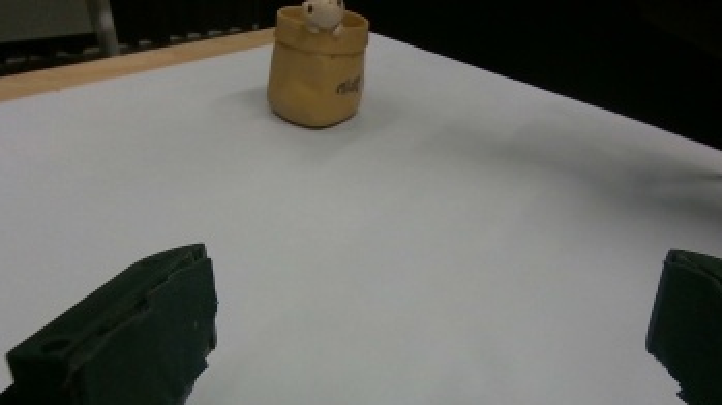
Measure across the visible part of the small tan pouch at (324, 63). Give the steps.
Real size ~ 7.2 cm
Endpoints: (272, 58), (362, 68)
Size in pixels = sqrt((362 - 272)**2 + (68 - 58)**2) = 91 px
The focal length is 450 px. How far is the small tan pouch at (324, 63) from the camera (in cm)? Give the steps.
Distance = focal length * real size / size in pixels = 450 * 7.2 / 91 = 35.6 cm
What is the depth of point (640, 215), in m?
0.346
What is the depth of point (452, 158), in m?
0.370
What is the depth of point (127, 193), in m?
0.269
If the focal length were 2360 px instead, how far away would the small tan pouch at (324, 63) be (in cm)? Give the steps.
Distance = focal length * real size / size in pixels = 2360 * 7.2 / 91 = 186.7 cm
